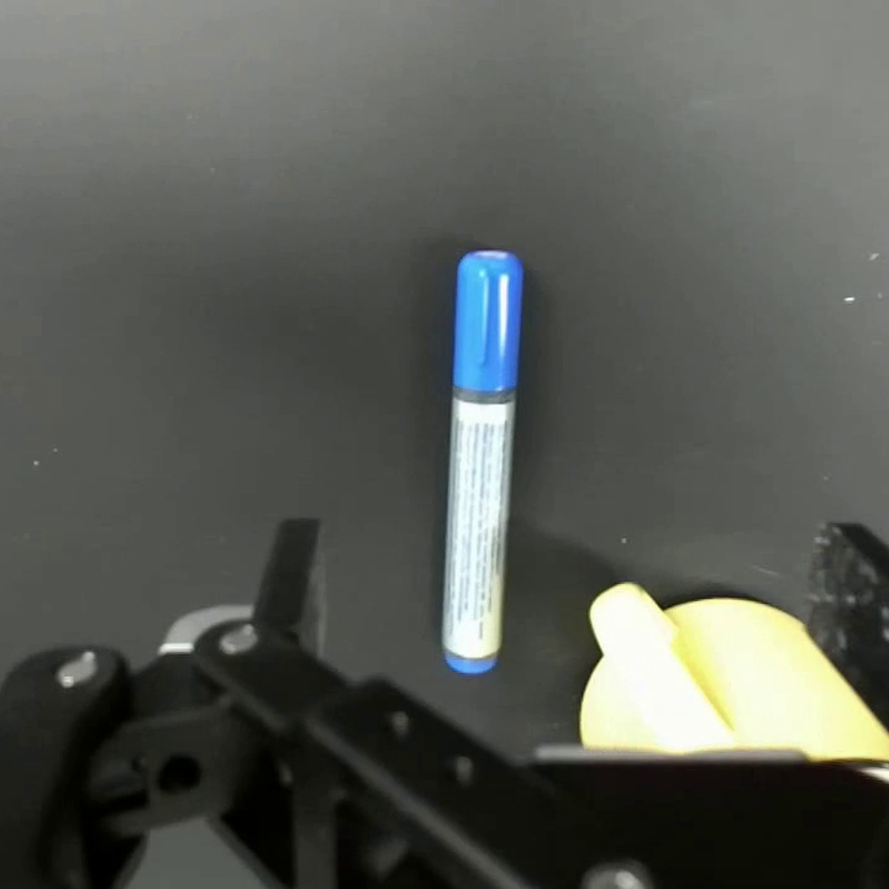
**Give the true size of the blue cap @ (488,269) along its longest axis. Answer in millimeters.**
It's 38 mm long.

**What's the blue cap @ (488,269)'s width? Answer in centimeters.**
It measures about 1.7 cm.

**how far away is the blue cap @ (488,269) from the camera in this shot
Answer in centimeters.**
Estimated at 24.3 cm.

